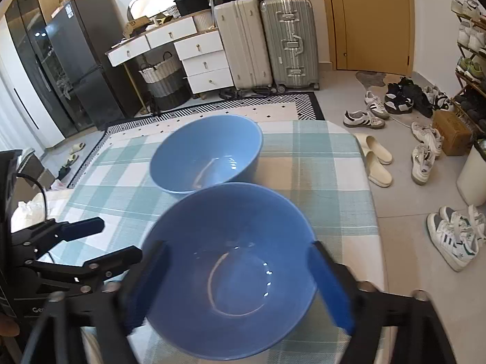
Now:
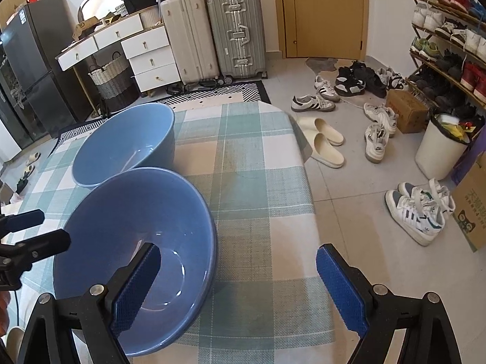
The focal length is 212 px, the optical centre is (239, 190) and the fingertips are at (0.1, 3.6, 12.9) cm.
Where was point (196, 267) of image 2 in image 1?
[289, 280]
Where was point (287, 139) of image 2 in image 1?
[356, 163]
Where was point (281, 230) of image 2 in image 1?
[352, 248]
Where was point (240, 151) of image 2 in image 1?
[315, 170]
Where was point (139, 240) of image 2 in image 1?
[228, 249]
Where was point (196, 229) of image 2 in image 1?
[293, 244]
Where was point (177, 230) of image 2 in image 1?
[271, 243]
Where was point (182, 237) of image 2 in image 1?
[275, 250]
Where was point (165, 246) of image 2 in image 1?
[256, 257]
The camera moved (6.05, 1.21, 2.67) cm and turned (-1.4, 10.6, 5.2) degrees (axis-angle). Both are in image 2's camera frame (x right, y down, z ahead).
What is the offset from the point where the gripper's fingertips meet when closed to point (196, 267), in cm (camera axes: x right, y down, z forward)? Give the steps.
Match in image 1: (289, 280)
Lens distortion: too large to triangulate
Depth ≈ 19.8 cm
Right of the camera ≈ -4.2 cm
Down from the camera ≈ 7.6 cm
From the fingertips = (right, down, depth) − fingertips = (-4.2, 7.6, 19.8) − (0.1, 3.6, 12.9) = (-4.3, 4.0, 6.9) cm
Between the fingers? no
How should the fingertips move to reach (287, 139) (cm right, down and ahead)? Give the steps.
Match in image 1: (356, 163)
Lens distortion: too large to triangulate
Depth ≈ 35.3 cm
Right of the camera ≈ 8.3 cm
Down from the camera ≈ -8.8 cm
From the fingertips = (right, down, depth) − fingertips = (8.3, -8.8, 35.3) − (0.1, 3.6, 12.9) = (8.2, -12.4, 22.4) cm
Between the fingers? no
